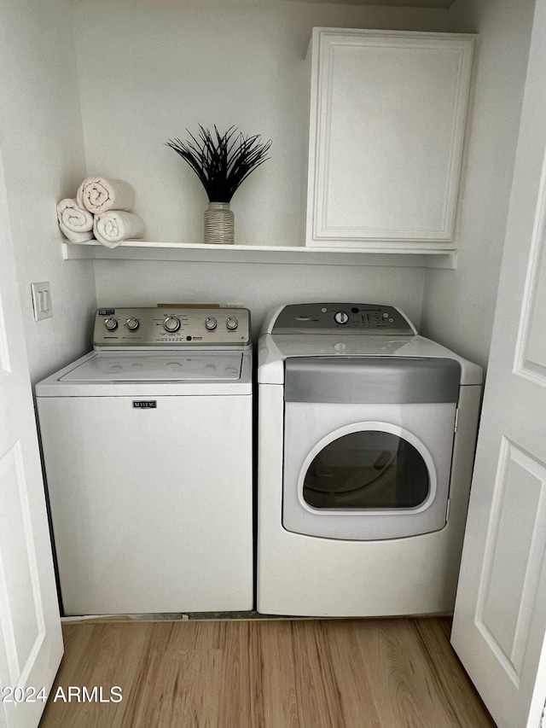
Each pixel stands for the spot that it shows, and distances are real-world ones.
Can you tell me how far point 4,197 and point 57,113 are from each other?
0.82 m

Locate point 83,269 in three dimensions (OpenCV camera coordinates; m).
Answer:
(-0.80, -0.40, 1.93)

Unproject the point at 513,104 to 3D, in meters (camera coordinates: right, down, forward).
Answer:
(0.74, -0.79, 1.41)

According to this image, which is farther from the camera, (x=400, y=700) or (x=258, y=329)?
(x=258, y=329)

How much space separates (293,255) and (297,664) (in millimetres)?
1557

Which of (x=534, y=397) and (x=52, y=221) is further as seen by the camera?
(x=52, y=221)

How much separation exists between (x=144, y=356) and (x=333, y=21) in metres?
1.54

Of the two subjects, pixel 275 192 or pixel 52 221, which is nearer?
pixel 52 221

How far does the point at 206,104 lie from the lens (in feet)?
6.27

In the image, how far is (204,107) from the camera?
1913 mm

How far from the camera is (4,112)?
1307 mm

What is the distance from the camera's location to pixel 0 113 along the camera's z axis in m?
1.28

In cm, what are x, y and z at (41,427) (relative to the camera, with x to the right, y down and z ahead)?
(-71, 19, 141)

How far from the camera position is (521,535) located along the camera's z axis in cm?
113

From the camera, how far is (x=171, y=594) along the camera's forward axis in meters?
1.59

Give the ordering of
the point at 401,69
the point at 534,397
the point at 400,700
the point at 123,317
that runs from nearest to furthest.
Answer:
the point at 534,397 < the point at 400,700 < the point at 401,69 < the point at 123,317

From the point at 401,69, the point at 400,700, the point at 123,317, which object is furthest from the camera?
the point at 123,317

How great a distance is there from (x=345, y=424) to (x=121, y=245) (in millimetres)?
1074

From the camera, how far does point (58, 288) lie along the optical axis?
168cm

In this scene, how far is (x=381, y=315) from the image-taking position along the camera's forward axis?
200 cm

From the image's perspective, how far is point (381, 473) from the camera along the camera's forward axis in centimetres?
150

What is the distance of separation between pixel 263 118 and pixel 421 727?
2190mm

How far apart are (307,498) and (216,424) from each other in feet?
1.29
